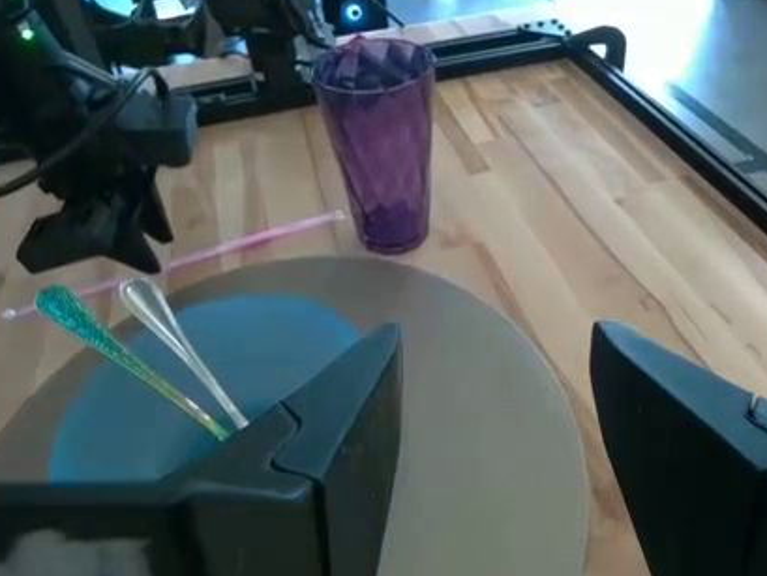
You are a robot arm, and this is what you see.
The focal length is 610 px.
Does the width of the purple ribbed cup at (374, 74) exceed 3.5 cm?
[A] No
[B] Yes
B
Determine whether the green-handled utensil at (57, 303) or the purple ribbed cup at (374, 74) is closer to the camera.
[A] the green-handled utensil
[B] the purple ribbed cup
A
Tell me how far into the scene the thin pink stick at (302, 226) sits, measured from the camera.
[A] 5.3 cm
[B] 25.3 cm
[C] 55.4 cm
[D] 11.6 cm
C
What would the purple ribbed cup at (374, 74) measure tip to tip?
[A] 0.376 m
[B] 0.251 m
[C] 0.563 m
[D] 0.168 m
D
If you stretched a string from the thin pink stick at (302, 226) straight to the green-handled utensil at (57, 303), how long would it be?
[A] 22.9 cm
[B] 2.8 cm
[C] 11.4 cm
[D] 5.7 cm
A
